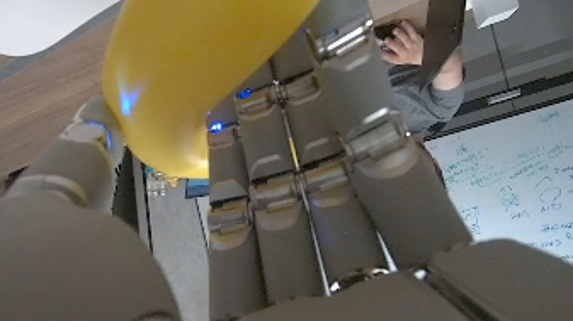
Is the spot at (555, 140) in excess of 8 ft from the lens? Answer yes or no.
No

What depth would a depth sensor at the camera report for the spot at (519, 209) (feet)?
6.3 ft

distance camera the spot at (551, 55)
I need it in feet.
6.8 ft

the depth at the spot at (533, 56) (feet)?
6.8 ft

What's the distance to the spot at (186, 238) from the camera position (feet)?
7.0 ft

